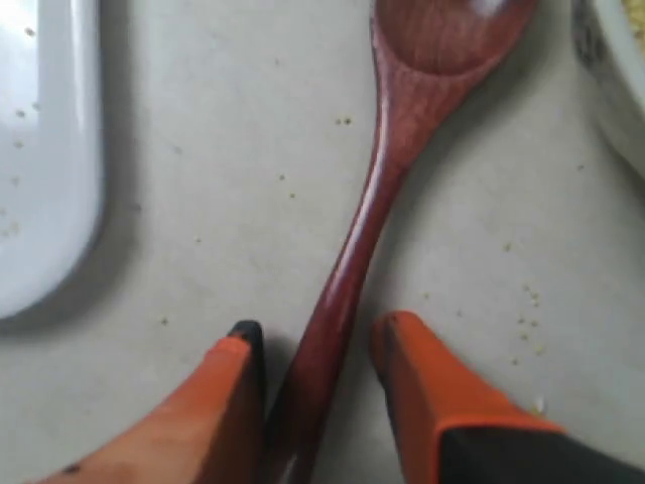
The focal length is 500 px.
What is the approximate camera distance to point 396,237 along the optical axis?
12.7 centimetres

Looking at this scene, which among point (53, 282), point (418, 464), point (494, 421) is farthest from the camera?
point (53, 282)

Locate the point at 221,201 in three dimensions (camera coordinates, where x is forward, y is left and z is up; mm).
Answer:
(129, 26, 5)

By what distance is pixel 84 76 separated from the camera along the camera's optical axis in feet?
0.410

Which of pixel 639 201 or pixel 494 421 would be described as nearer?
pixel 494 421

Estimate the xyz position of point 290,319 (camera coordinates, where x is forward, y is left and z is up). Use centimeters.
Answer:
(12.6, 0.8, -2.5)

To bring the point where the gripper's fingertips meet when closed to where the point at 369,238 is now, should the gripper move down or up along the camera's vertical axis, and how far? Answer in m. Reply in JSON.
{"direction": "up", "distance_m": 0.030}

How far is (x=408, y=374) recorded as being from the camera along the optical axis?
0.319 ft

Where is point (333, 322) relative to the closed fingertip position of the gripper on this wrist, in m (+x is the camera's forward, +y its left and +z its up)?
(-0.008, -0.001, 0.011)

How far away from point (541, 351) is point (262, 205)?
0.260 ft

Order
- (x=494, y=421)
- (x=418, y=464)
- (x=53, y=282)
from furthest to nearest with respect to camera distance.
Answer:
(x=53, y=282)
(x=418, y=464)
(x=494, y=421)

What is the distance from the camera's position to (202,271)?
12.8 centimetres

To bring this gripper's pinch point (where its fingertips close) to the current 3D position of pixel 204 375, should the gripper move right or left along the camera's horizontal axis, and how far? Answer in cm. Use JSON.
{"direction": "left", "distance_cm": 2.3}

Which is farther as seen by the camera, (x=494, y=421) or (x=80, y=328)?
(x=80, y=328)

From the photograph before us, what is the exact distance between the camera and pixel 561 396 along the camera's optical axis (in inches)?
4.88

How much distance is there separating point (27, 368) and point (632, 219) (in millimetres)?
156

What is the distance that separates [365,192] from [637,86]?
0.184 feet

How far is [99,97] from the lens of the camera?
0.126 m

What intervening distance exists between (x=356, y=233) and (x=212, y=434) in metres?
0.056

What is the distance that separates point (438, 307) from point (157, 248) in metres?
0.073

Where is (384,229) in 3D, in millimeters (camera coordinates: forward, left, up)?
(128, -16, -2)

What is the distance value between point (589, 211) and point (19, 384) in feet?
0.491

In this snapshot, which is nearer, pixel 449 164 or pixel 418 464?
pixel 418 464

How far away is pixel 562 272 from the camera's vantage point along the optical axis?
12.6cm

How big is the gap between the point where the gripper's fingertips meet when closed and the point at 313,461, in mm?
22

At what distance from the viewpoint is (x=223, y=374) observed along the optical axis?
9.0 centimetres

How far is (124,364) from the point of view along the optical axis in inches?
4.94
